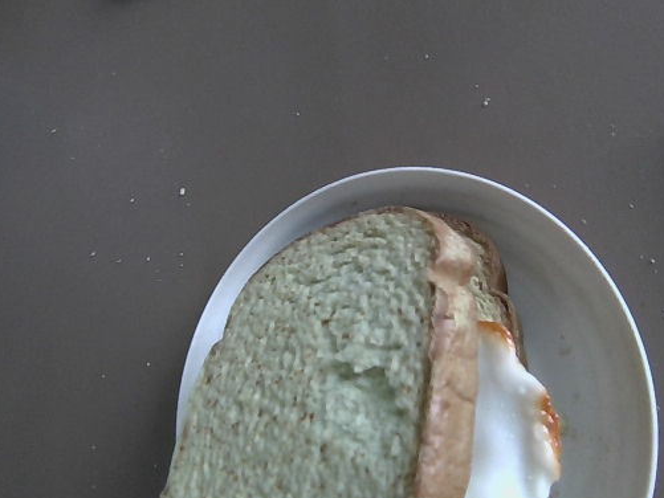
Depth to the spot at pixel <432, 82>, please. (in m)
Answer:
0.299 metres
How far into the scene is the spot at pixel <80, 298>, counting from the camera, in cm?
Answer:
38.0 centimetres
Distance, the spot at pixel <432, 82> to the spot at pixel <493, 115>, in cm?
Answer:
3.8 centimetres
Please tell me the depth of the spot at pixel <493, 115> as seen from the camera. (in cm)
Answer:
27.9 centimetres
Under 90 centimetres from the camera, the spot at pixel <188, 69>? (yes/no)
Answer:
yes
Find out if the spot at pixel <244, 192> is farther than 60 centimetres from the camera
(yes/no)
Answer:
no
